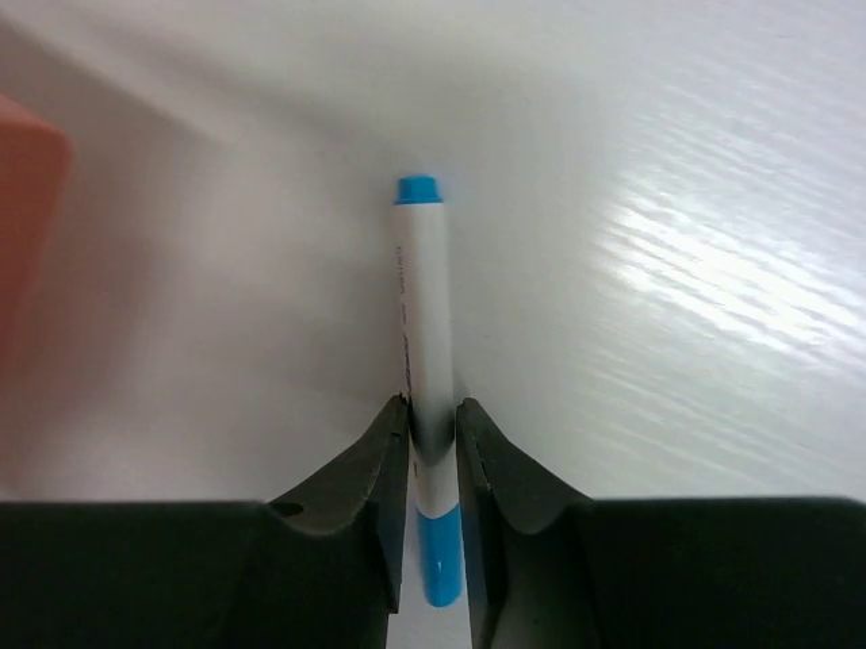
What's the blue-capped pen's width?
Answer: To grasp the blue-capped pen, the gripper must open about 12 mm.
Please report the distance between the lens and the blue-capped pen.
Answer: The estimated depth of the blue-capped pen from the camera is 130 mm.
